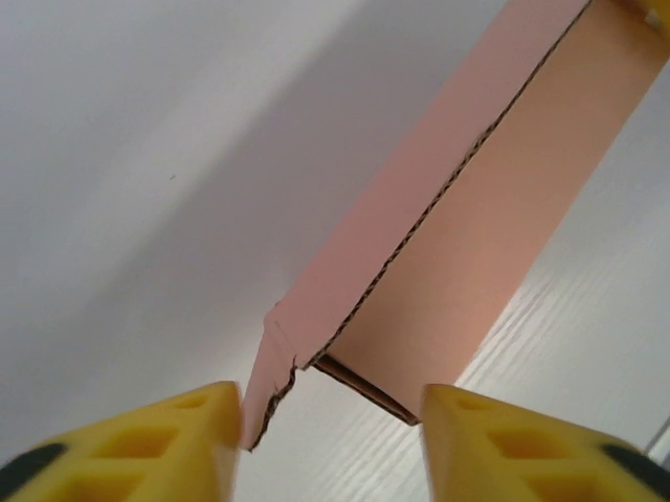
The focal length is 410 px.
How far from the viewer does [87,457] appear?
6.0 centimetres

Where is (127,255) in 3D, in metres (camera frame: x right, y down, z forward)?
(-0.104, 0.002, 0.208)

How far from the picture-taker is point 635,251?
23.8cm

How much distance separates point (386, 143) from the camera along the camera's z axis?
8.90 inches

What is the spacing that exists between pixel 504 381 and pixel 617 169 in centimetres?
14.1

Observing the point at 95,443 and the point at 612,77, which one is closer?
the point at 95,443

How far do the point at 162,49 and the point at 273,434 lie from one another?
0.21m

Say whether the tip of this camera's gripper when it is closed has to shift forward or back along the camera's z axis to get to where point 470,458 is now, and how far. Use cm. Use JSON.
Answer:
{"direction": "back", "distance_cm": 2.8}

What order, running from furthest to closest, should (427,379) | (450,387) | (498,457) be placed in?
(427,379)
(450,387)
(498,457)

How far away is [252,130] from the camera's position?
0.22 metres

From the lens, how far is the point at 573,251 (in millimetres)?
234

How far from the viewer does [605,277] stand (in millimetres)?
235

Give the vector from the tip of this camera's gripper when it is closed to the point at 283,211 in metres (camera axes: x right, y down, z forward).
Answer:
(-0.027, -0.055, 0.125)

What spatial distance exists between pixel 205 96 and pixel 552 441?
0.706 feet

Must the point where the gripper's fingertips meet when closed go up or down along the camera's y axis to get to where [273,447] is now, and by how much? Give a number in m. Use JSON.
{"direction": "down", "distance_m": 0.066}

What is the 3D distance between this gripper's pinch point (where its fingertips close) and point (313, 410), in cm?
13.0

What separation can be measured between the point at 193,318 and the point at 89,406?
66 mm

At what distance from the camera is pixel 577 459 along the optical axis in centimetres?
6.1

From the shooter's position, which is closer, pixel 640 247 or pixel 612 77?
pixel 612 77

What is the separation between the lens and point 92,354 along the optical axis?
0.668ft

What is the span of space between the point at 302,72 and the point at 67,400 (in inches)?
8.16

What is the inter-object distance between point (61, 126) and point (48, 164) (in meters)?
0.02

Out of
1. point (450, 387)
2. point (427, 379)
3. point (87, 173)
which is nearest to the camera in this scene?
point (450, 387)

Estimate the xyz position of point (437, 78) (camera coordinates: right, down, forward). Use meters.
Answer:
(0.060, -0.098, 0.232)

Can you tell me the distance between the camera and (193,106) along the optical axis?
0.712 feet

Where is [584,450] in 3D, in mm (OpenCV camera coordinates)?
(39, 31, 62)

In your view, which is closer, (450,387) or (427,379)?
(450,387)
